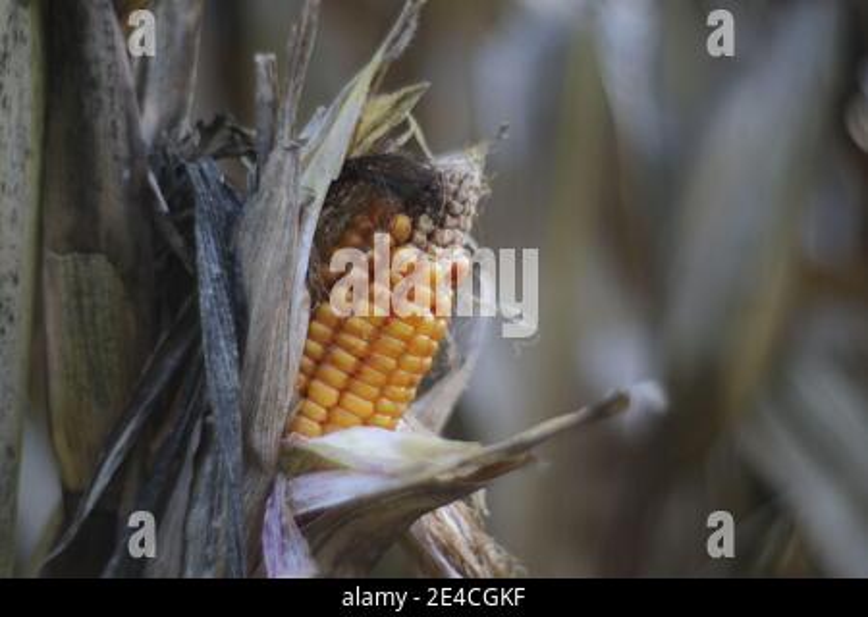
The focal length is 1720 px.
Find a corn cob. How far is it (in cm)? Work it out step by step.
Position in the image: (382, 344)
Endpoints: (315, 436), (454, 184)
Apparent size = sqrt((454 - 315)^2 + (436 - 184)^2) = 288 px
True size: about 12.0 cm
Depth = focal length * true size / apparent size = 1720 * 12.0 / 288 = 71.7 cm
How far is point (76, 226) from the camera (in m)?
0.73
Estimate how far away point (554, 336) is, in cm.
80.5
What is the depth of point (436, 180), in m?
0.72
